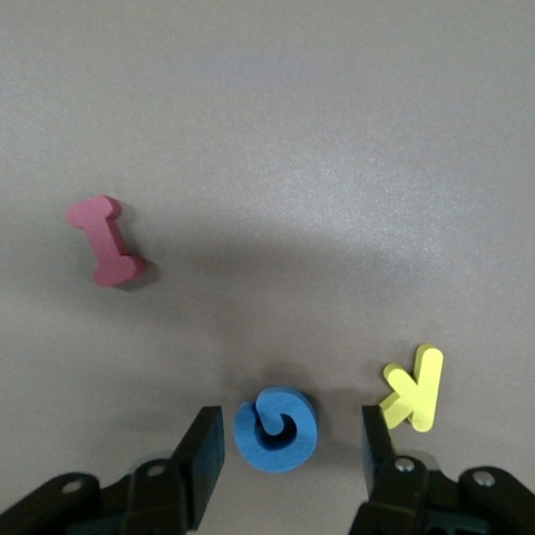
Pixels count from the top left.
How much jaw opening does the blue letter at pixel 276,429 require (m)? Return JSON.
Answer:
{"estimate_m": 0.032}
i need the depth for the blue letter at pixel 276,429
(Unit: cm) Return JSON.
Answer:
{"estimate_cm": 16.0}
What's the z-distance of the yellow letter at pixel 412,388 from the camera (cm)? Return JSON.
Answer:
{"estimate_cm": 16.2}
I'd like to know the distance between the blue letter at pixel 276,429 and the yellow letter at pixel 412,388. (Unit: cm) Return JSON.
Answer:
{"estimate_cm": 5.3}
